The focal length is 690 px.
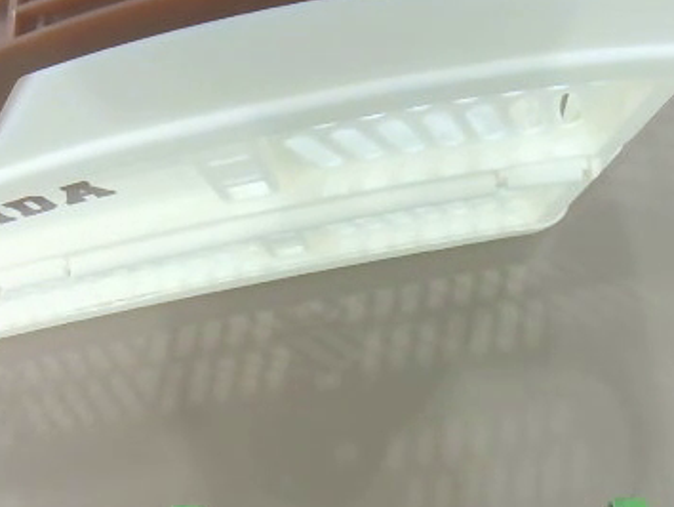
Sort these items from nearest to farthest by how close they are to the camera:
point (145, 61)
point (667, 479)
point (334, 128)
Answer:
point (145, 61)
point (334, 128)
point (667, 479)

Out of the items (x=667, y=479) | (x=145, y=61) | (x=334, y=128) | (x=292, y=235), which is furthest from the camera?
(x=667, y=479)

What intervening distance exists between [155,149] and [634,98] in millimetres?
109

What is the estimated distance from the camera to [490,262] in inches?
11.08

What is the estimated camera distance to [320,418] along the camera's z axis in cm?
27.3

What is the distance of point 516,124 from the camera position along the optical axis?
16.9 cm

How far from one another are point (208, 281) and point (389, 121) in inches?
5.56

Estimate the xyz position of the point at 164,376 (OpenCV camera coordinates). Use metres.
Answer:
(-0.073, 0.050, 0.281)

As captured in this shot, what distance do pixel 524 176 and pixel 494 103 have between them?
4.8 centimetres

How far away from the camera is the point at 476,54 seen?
116 millimetres

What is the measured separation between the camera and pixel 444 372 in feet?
0.897

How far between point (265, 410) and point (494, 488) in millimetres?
99

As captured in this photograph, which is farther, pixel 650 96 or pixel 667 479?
pixel 667 479

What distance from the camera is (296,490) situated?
0.879ft

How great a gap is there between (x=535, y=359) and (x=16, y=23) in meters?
0.236

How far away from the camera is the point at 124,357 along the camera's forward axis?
0.932 feet

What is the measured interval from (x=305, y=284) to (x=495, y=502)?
0.389 feet

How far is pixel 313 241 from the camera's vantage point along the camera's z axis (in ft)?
0.817

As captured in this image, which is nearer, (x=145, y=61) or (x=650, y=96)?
(x=145, y=61)

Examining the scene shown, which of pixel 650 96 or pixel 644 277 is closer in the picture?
pixel 650 96

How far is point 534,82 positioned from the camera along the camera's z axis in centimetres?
12.5

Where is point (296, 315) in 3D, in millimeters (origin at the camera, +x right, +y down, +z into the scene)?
(-17, 25, 283)

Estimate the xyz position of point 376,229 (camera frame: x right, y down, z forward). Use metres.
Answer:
(0.014, -0.009, 0.247)
